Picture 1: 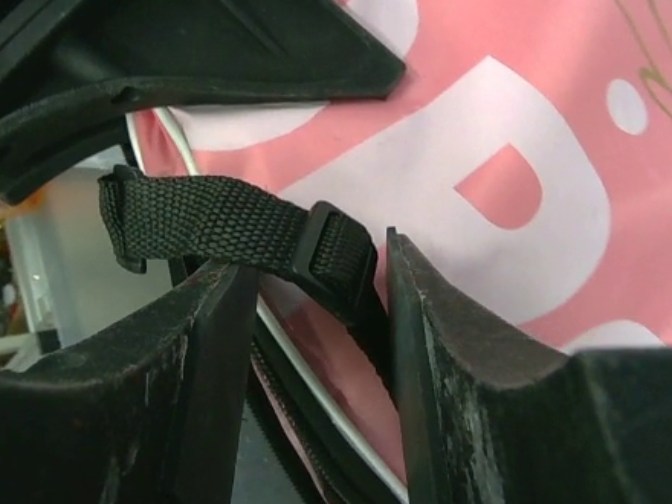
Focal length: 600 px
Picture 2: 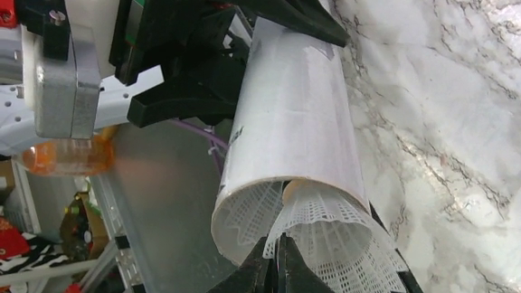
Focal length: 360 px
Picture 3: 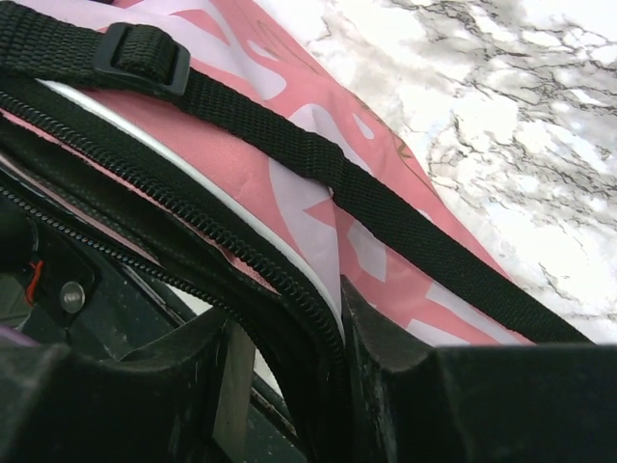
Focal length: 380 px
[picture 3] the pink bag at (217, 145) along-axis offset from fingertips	1.2 centimeters
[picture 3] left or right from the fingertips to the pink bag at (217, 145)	Left
